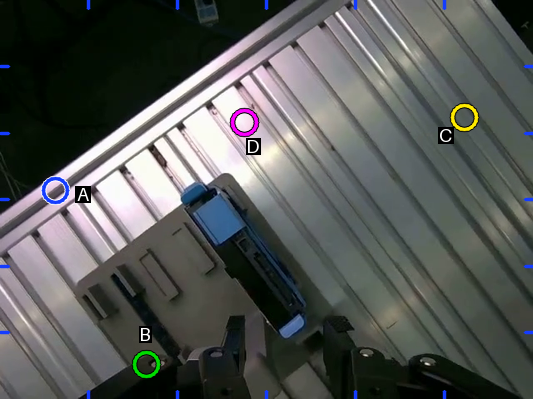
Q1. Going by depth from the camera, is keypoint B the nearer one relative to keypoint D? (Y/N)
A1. Y.

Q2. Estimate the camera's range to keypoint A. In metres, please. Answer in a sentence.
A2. The estimated depth of keypoint A from the camera is 0.364 m.

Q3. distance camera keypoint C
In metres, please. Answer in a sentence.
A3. In camera coordinates, keypoint C has a depth of 0.377 m.

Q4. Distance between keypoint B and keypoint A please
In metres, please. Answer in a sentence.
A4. The distance separating keypoint B and keypoint A is roughly 0.329 m.

